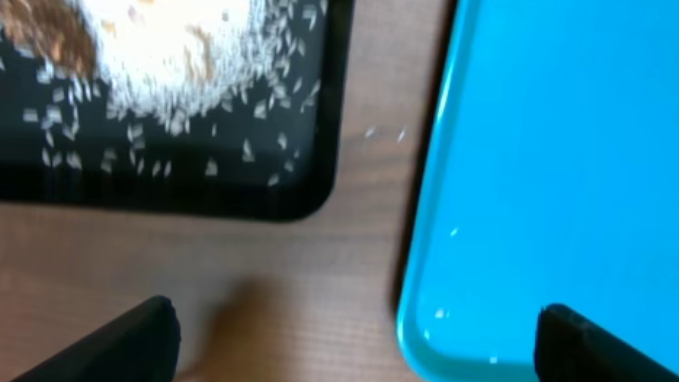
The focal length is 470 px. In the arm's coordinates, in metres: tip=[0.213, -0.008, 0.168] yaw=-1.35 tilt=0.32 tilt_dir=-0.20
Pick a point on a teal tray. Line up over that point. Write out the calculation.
Teal tray: pixel (621, 202)
Spot straight below the gripper: (316, 164)
Offset right in the picture ≈ 0.190 m
Offset up in the picture ≈ -0.028 m
Picture right, in the arm's axes = (cos(yaw), sin(yaw)) = (cos(-1.35), sin(-1.35)) = (0.219, -0.976)
Picture up, in the arm's axes = (-sin(yaw), cos(yaw)) = (0.976, 0.219)
Move = offset right · picture right + offset up · picture up = 0.190 · (0.219, -0.976) + (-0.028) · (0.976, 0.219) = (0.014, -0.192) m
Target = tip + move = (0.213, -0.008) + (0.014, -0.192) = (0.227, -0.200) m
Distance to move = √(0.014² + (-0.192)²) = 0.193 m
Lined up before moving (within 0.02 m)? 0.193 ≥ 0.02, so no
